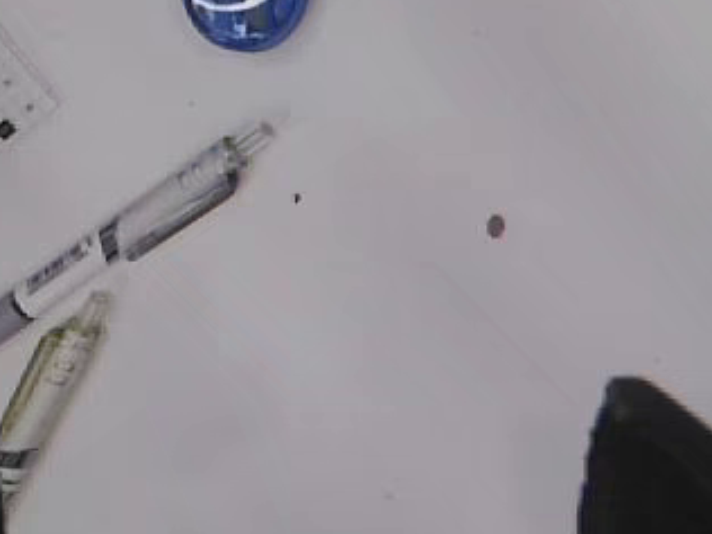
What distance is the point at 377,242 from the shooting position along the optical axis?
13.21 inches

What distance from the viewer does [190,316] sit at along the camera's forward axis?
1.131 feet

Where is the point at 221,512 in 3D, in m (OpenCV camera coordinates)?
(-0.042, 0.077, 0.354)

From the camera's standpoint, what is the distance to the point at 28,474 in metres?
0.36

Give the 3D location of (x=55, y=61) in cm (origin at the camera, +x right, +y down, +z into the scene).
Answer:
(-9.3, -6.4, 33.6)

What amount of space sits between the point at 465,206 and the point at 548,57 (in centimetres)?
5.0

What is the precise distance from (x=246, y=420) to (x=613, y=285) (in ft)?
0.39

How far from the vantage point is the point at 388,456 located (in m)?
0.35

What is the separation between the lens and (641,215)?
327mm

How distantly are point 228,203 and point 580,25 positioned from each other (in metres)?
0.12

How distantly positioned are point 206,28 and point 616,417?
0.23 m

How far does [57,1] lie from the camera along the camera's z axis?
1.092 feet

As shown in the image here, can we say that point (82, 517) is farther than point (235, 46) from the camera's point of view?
Yes

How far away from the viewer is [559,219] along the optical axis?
32.9 cm

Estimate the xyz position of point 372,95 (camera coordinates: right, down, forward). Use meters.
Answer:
(0.005, -0.051, 0.328)

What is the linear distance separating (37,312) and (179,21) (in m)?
0.10

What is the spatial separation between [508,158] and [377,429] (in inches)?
3.61

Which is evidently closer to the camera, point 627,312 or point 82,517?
point 627,312

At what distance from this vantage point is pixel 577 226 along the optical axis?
0.33 metres

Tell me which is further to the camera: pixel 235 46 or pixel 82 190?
pixel 82 190

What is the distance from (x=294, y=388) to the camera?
345mm
